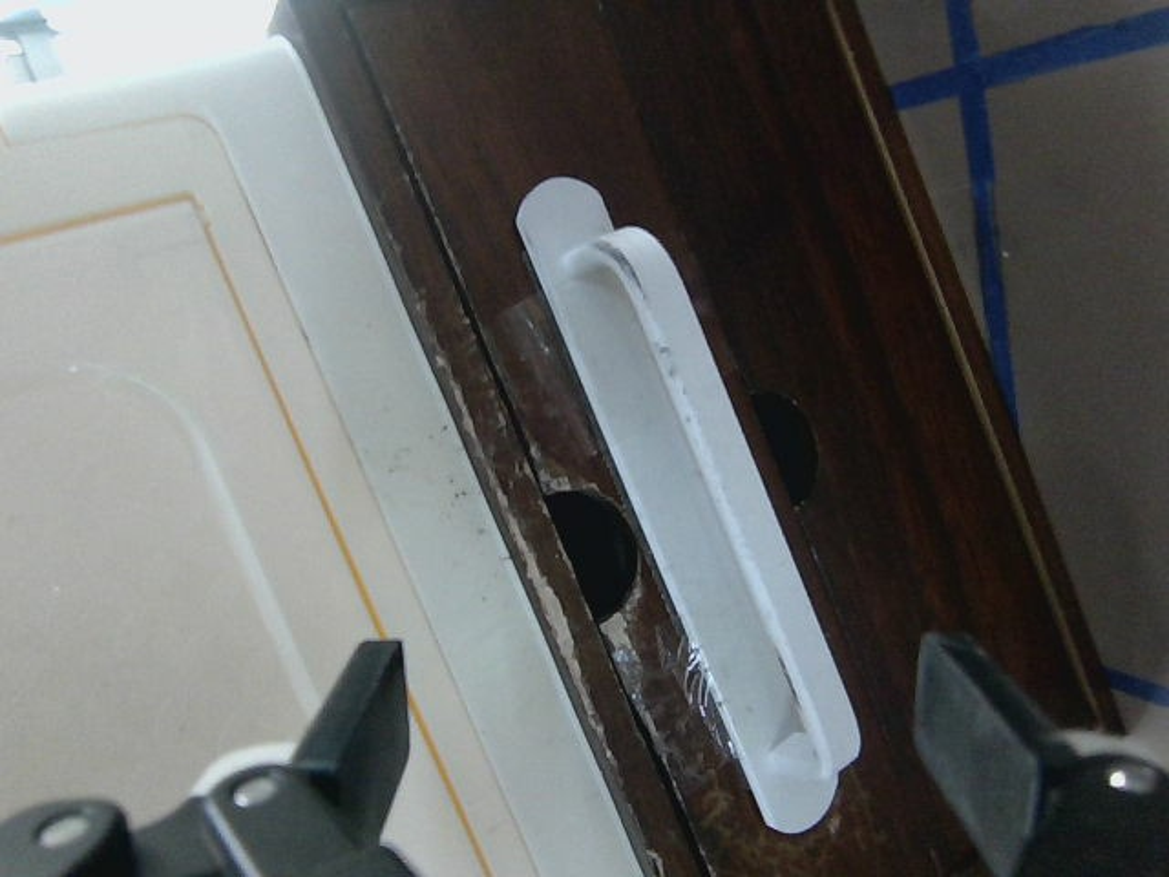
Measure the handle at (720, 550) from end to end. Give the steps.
Physical span ≈ 20.6 cm
Endpoints: (569, 179), (827, 810)
Span in the image = √((827 − 569)² + (810 − 179)²) = 682 px
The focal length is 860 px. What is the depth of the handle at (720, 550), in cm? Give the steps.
Depth = focal length × physical span / span in the image = 860 × 20.6 / 682 = 26.0 cm
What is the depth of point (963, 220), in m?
0.32
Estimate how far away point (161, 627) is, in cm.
19.6
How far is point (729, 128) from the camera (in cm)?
28.3
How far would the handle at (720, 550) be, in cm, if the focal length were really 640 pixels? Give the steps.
Depth = focal length × physical span / span in the image = 640 × 20.6 / 682 = 19.3 cm
